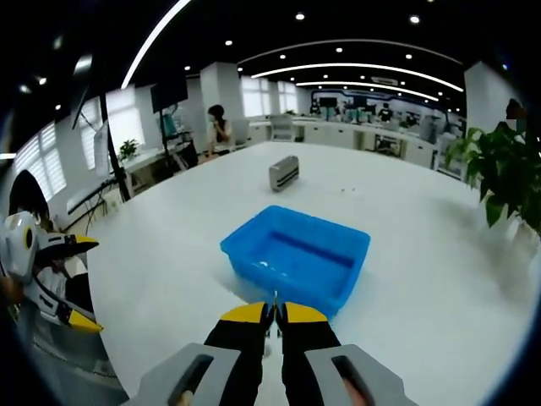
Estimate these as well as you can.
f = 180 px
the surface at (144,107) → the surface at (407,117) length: 7.05 m
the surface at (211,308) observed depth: 0.20 m
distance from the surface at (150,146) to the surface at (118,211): 4.19 m
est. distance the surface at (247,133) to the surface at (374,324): 2.43 m
